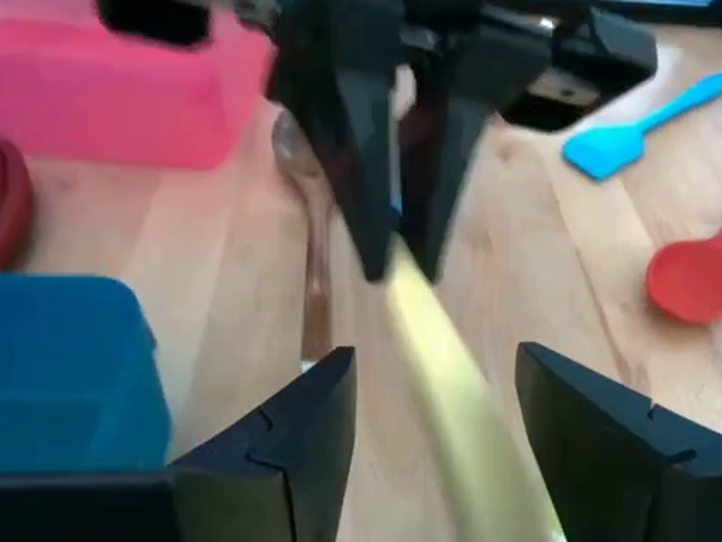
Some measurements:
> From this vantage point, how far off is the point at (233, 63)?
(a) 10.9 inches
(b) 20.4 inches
(a)
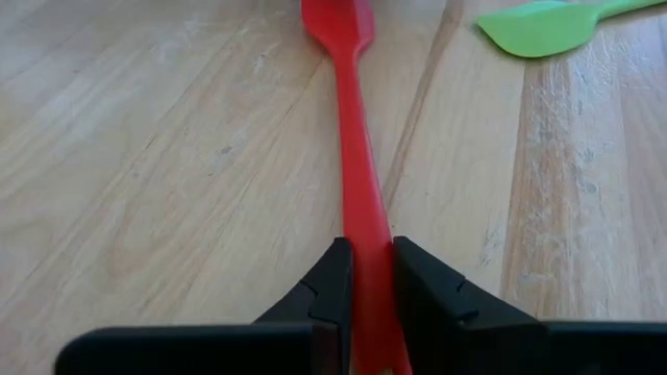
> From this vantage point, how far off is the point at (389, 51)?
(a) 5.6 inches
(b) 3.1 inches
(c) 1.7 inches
(a)
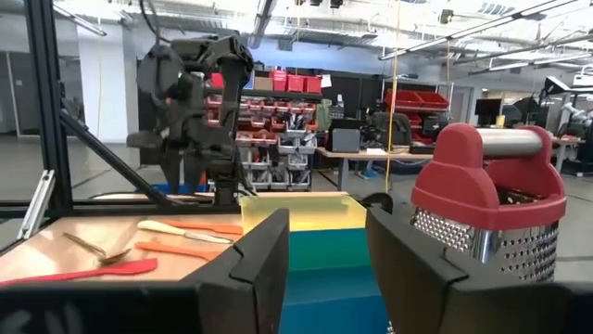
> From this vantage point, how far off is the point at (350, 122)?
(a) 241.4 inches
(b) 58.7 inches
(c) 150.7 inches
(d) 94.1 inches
(d)
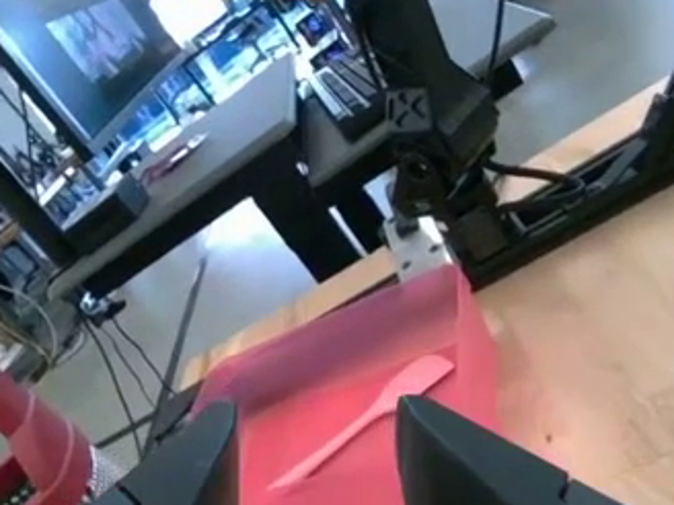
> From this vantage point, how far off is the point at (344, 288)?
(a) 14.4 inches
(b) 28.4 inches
(b)
